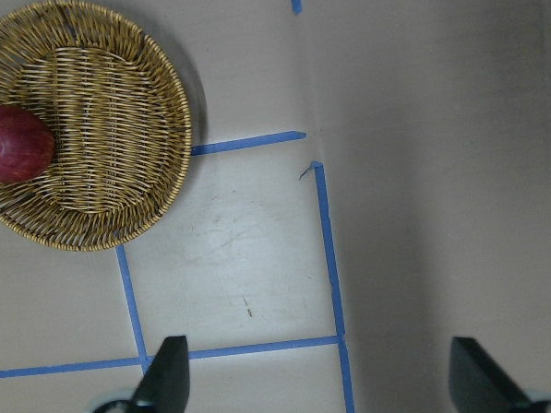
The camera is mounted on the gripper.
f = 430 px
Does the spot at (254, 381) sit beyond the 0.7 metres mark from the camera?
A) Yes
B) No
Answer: B
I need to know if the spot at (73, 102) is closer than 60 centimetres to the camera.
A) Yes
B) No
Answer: A
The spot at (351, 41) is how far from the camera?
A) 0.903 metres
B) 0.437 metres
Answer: B
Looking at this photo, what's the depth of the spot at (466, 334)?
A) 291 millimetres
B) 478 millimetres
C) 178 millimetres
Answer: B
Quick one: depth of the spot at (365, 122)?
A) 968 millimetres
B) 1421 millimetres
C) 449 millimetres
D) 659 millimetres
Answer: C
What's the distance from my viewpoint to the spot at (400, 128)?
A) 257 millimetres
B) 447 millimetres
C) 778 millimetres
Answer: B
